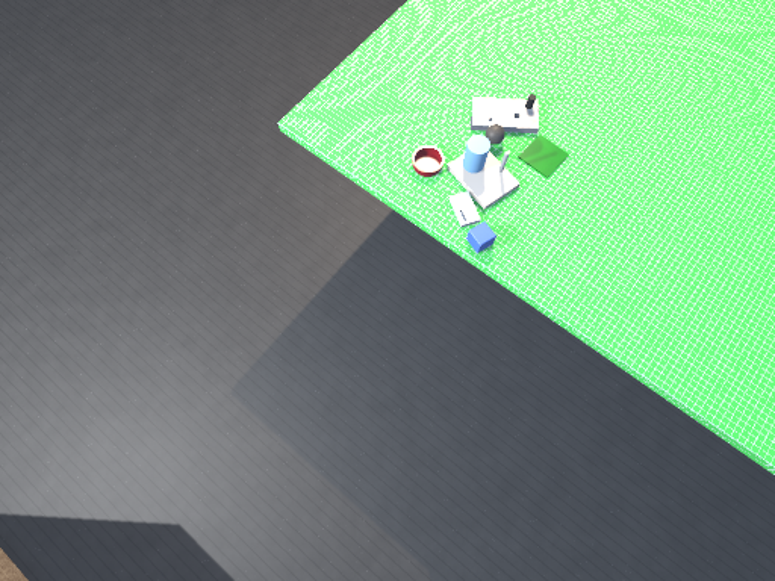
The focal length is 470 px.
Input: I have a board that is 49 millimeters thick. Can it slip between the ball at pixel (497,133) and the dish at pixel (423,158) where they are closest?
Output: Yes
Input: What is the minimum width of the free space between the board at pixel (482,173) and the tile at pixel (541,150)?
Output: 45 millimeters
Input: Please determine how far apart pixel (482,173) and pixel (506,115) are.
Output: 151 millimeters
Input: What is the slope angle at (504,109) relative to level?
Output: 0°
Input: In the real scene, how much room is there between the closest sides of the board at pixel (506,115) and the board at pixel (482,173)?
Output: 41 millimeters
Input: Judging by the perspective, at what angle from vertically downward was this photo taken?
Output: 20°
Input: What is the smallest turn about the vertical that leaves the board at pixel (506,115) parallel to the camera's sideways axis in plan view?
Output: 4°
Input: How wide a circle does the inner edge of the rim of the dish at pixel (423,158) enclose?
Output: 55 millimeters
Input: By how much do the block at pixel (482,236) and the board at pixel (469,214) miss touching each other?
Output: 17 millimeters
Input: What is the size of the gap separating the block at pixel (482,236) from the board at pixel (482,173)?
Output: 45 millimeters
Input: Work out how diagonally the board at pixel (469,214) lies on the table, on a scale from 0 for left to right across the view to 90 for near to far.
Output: 72°
